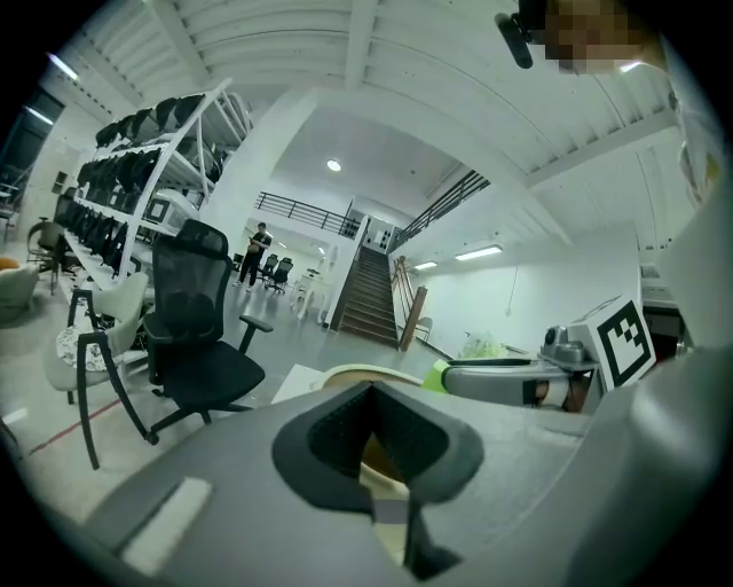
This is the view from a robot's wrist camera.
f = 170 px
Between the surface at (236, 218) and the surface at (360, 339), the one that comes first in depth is the surface at (236, 218).
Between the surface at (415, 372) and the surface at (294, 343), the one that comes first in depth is the surface at (294, 343).
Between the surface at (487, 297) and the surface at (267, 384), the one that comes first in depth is the surface at (267, 384).
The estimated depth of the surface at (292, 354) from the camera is 165 centimeters.
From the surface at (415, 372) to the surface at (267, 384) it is 186 centimeters.
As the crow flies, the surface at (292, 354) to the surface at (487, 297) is 333 centimeters.
